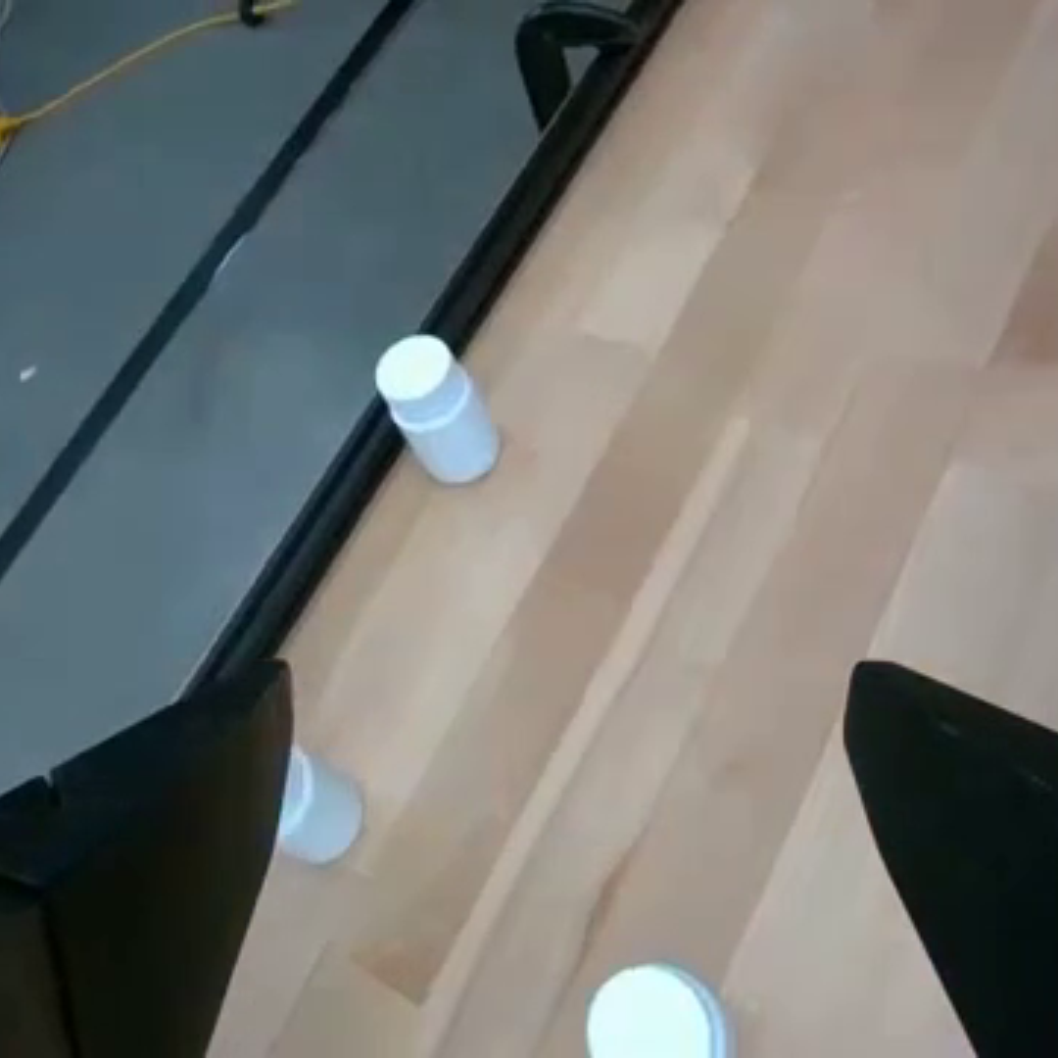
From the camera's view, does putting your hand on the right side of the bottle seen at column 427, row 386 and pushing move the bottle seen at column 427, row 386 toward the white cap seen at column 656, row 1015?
no
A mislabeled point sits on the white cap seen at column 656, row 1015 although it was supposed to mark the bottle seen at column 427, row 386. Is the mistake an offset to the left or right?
right
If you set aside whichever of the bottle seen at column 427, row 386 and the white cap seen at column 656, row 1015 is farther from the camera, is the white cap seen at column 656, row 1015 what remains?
yes
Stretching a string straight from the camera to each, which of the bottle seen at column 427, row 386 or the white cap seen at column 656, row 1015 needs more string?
the bottle
